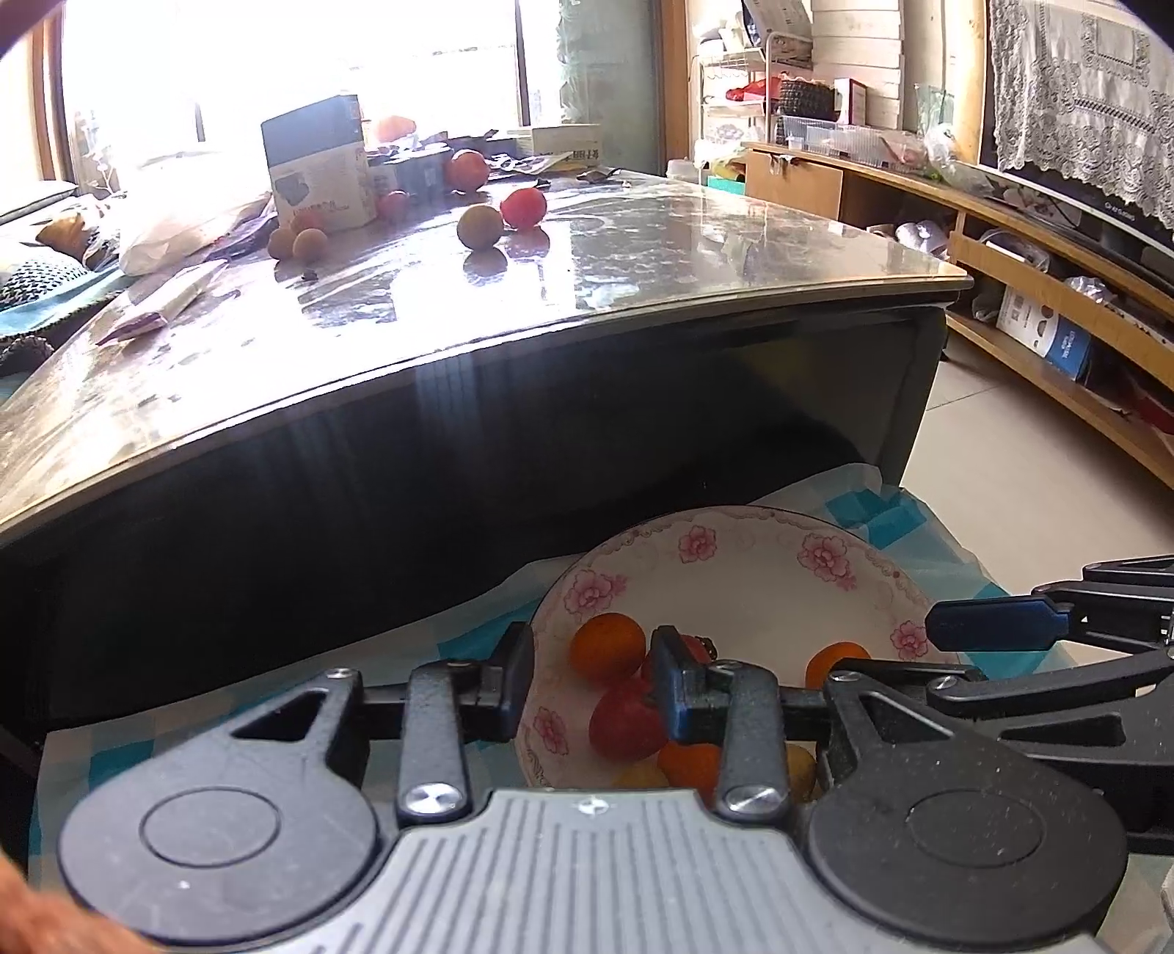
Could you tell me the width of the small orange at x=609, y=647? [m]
The small orange at x=609, y=647: about 0.028 m.
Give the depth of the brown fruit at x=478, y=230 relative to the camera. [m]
Close to 0.250 m.
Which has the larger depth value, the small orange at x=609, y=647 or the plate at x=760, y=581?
The plate is the more distant one.
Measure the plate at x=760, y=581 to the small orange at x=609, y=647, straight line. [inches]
3.4 in
